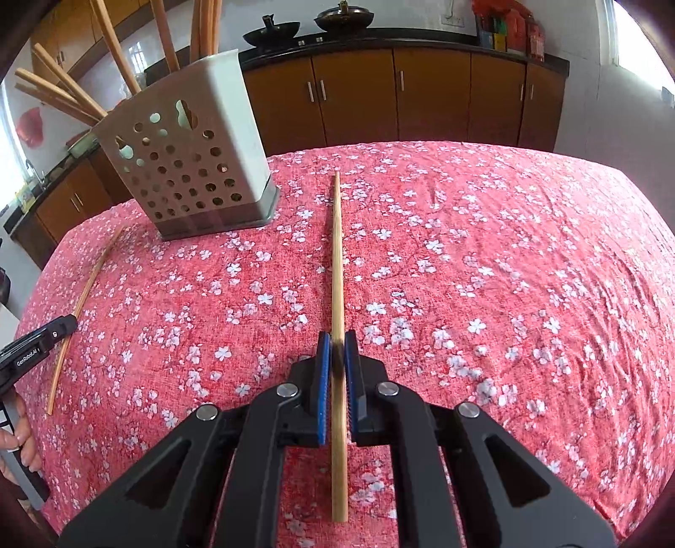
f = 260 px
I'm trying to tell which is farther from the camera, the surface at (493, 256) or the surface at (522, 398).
surface at (493, 256)

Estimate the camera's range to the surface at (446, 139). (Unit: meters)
1.208

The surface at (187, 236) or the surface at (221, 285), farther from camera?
surface at (187, 236)

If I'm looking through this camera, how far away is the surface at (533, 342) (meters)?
0.114

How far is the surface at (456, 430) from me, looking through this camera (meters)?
0.060

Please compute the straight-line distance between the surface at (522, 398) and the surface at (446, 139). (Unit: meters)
1.466

